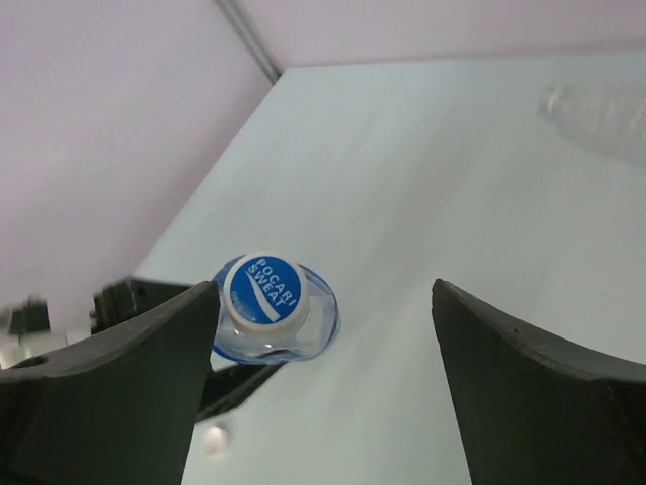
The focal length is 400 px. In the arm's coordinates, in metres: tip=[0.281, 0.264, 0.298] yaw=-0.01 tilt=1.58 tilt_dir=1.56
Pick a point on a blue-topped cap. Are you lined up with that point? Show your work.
Blue-topped cap: pixel (265, 287)
Going straight down, the gripper lands at: (467, 446)
Gap right in the picture ≈ -0.016 m
Gap up in the picture ≈ -0.004 m
Picture right, in the arm's axes = (cos(yaw), sin(yaw)) = (cos(-0.01), sin(-0.01)) = (1.000, -0.010)
Picture up, in the arm's axes = (-sin(yaw), cos(yaw)) = (0.010, 1.000)
Move = gap right × picture right + gap up × picture up = -0.016 × (1.000, -0.010) + (-0.004) × (0.010, 1.000) = (-0.016, -0.004) m
Goal = tip + move = (0.281, 0.264) + (-0.016, -0.004) = (0.265, 0.260) m
Distance to move = √((-0.016)² + (-0.004)²) = 0.016 m
Lined up (within 0.02 m)? 0.016 < 0.02, so yes
